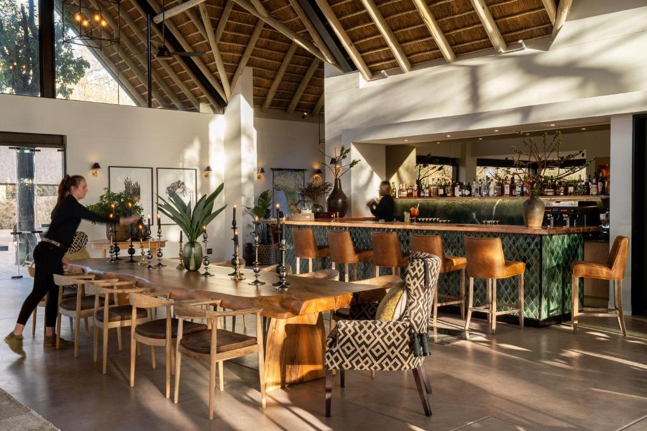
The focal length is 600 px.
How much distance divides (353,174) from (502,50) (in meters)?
3.53

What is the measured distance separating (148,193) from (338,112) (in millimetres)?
4663

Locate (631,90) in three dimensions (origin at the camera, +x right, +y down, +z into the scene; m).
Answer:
(3.82, -1.55, 7.46)

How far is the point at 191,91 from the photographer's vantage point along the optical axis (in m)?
14.1

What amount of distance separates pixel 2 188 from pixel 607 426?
11242mm

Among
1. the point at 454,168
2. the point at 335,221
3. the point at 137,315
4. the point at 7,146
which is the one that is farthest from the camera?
the point at 454,168

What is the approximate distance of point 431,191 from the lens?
35.5 ft

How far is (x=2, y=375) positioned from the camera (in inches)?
196

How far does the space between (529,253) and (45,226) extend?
9239 mm

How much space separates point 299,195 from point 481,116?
7955 mm

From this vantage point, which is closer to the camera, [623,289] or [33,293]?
[33,293]

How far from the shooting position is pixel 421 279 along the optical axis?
400 cm

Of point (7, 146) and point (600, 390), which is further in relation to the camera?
point (7, 146)

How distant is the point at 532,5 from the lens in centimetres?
824

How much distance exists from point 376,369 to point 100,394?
6.97ft

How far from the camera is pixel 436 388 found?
4.59 meters

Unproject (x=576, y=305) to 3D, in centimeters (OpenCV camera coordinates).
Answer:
(273, 97, 649)

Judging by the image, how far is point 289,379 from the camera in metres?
4.69

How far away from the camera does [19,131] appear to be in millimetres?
11352

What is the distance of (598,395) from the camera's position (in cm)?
438

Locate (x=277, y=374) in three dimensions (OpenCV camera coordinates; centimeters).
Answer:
(-35, 122, 461)

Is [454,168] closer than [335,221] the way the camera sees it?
No

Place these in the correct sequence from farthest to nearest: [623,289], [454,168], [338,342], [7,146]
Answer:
1. [454,168]
2. [7,146]
3. [623,289]
4. [338,342]
